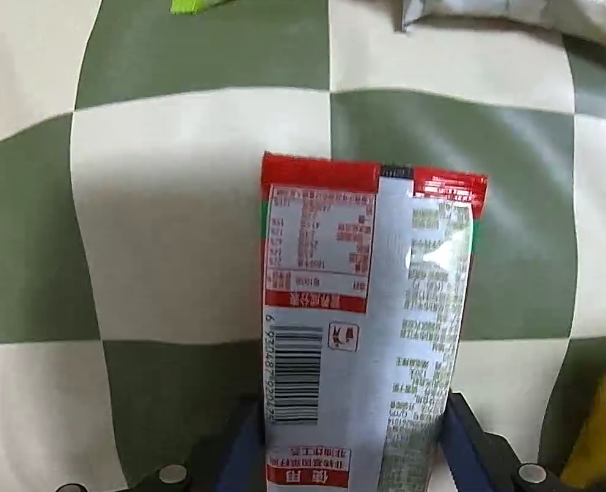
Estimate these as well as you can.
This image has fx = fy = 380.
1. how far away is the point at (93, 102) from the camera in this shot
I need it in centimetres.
About 12 centimetres
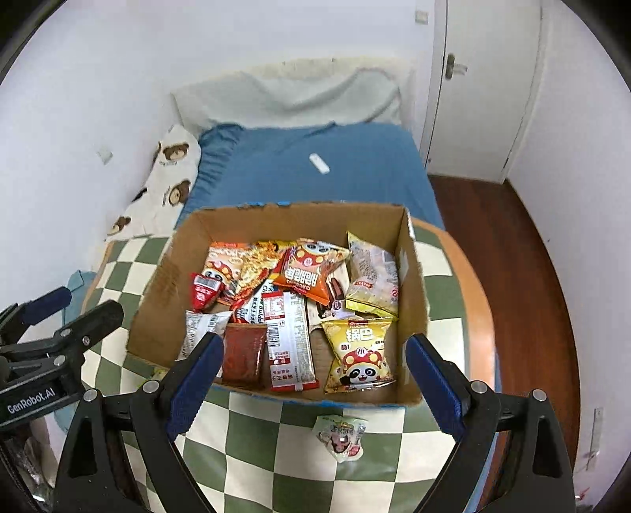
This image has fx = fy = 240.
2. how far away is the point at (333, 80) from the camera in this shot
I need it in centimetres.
About 108 centimetres
